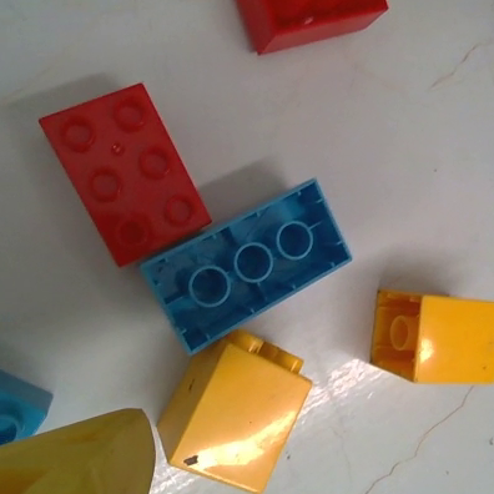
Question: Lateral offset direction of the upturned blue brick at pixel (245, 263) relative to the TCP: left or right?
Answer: Left

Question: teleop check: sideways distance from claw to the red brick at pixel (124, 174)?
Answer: Left 0.060 m

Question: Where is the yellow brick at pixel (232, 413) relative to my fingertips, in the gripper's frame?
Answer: Left 0.027 m, down 0.035 m, forward 0.042 m

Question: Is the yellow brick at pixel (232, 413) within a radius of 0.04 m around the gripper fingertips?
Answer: No

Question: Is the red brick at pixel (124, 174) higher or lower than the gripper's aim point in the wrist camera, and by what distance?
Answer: Up 0.030 m

